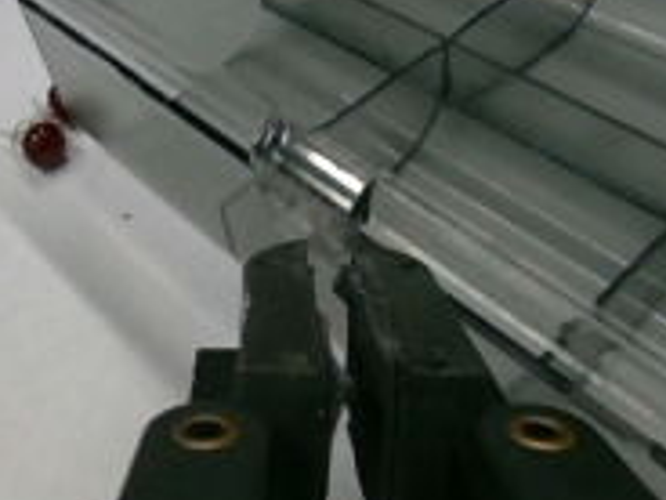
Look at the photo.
Depth comparison of the point at (x=562, y=157) and the point at (x=588, y=81): the farther is the point at (x=588, y=81).
The Euclidean distance from the point at (x=211, y=331) to the point at (x=132, y=443) measures 1.1 in.
The point at (x=103, y=143) and the point at (x=218, y=59) are 1.7 in apart.
Along the camera's viewing axis, the point at (x=211, y=331) is 6.1 in out.
